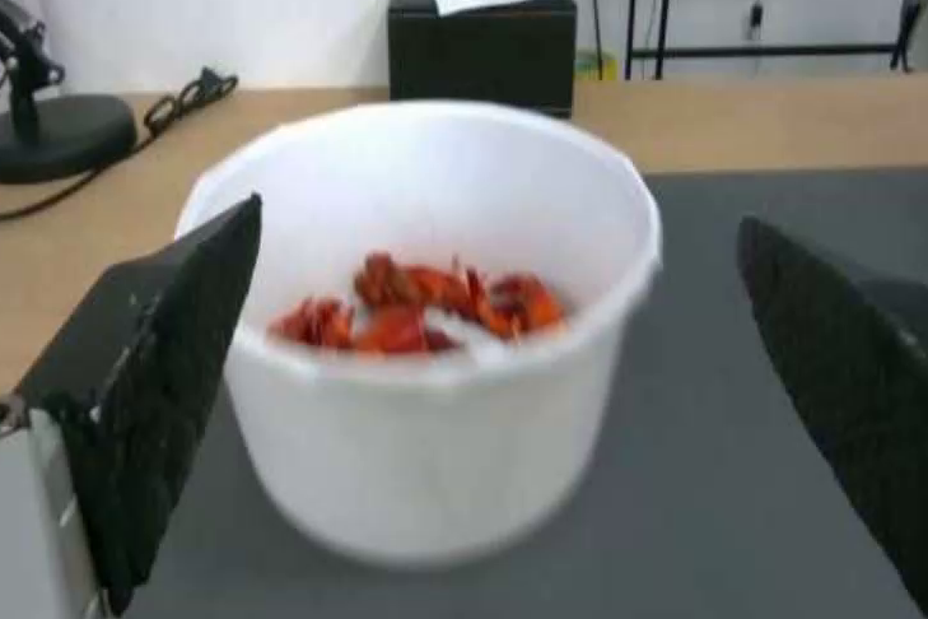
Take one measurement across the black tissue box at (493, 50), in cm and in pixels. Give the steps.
True size ≈ 19.8 cm
Opposite edges: (388, 45), (575, 54)
Size in pixels = √((575 − 388)² + (54 − 45)²) = 187 px
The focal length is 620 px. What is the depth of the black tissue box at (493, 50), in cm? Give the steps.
Distance = focal length × true size / size in pixels = 620 × 19.8 / 187 = 65.6 cm
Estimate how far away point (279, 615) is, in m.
0.259
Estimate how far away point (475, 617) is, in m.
0.257
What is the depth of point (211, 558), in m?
0.278
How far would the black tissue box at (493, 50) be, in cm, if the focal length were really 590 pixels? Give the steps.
Distance = focal length × true size / size in pixels = 590 × 19.8 / 187 = 62.5 cm
